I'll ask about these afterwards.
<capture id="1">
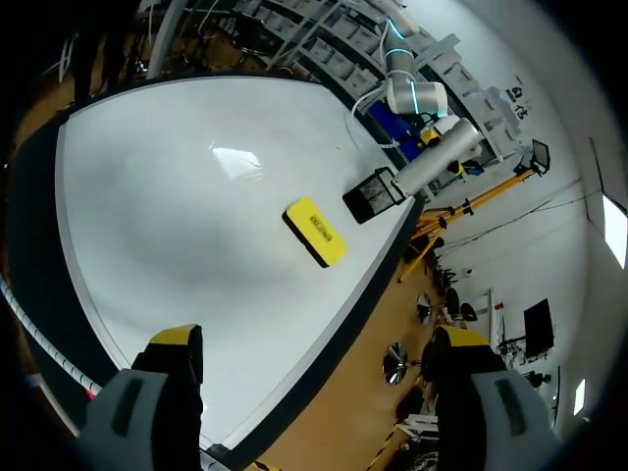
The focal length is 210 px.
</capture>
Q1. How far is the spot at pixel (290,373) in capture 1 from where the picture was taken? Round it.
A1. That's 22 cm.

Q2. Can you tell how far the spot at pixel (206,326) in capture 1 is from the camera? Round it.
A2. About 19 cm from the camera.

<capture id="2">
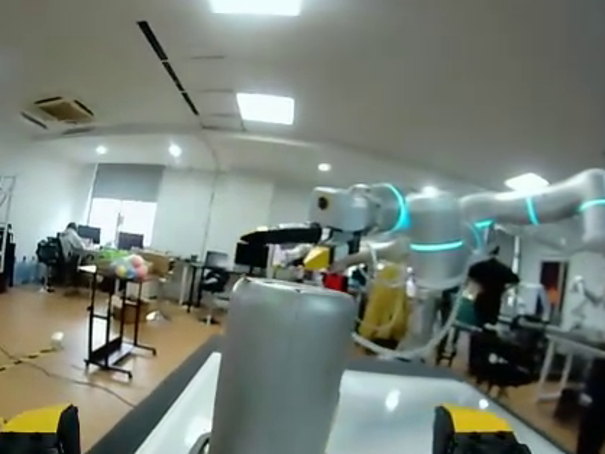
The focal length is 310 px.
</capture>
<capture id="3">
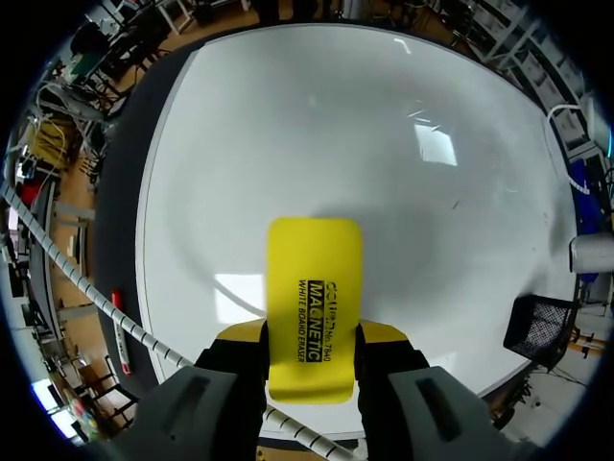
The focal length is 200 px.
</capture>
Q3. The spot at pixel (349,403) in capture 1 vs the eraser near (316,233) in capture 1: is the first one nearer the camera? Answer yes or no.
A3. no

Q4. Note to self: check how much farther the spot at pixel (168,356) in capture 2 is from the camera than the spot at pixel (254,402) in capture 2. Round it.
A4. The gap is 228 cm.

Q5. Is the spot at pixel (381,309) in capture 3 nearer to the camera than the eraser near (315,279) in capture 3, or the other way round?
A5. It looks like the eraser near (315,279) in capture 3 is nearer.

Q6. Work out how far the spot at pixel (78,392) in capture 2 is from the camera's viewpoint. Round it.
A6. 129 cm or so.

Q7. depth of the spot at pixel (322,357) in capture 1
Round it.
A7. About 26 cm.

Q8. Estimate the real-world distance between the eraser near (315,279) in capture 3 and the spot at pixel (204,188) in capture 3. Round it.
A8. 14 cm

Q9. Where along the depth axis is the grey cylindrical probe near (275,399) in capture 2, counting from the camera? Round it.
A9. Looks like 9 cm.

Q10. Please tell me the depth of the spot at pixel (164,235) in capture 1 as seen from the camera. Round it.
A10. Roughly 20 cm.

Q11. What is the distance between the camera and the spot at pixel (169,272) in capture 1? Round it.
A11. About 19 cm.

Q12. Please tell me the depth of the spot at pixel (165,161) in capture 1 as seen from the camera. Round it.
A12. 22 cm from the camera.

